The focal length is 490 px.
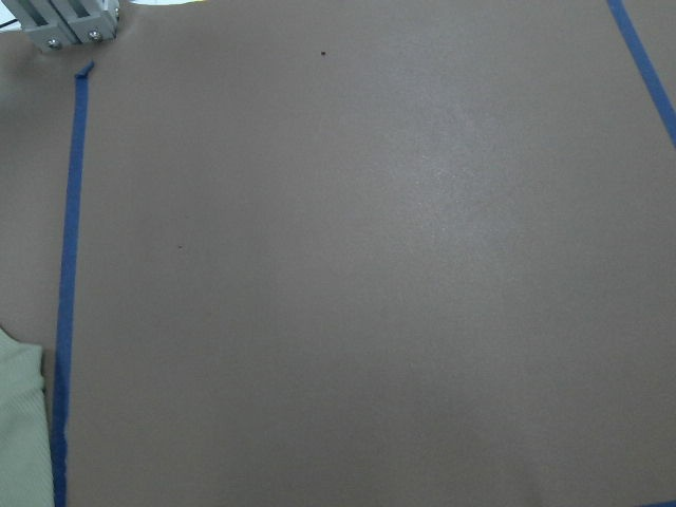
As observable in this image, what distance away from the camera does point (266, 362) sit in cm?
28.0

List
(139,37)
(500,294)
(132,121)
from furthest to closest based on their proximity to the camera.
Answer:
(139,37) → (132,121) → (500,294)

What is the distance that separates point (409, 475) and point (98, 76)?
1.166 ft

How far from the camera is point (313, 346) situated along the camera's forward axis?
281mm

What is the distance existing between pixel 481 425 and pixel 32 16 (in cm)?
41.2

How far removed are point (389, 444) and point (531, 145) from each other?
0.674ft

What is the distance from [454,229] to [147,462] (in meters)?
0.220

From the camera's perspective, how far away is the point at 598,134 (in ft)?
1.032

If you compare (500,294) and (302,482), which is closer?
(302,482)

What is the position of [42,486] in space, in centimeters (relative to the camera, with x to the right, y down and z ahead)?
(-16.2, 12.9, 26.6)

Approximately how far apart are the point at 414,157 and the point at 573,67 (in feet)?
0.427

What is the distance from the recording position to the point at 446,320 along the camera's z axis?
0.279 metres

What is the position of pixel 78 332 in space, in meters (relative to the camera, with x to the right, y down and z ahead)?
(-0.159, 0.049, 0.298)

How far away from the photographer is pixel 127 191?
333mm

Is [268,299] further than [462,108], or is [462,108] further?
[462,108]

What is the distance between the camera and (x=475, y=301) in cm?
28.2

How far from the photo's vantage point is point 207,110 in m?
0.352

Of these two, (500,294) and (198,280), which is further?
(198,280)

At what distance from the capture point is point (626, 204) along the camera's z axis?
0.296m

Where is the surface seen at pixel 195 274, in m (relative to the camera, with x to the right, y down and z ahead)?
(-0.090, 0.014, 0.305)

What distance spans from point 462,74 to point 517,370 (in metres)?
0.204

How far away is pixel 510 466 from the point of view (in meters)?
0.249

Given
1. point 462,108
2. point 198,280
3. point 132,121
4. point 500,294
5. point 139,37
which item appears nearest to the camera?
point 500,294
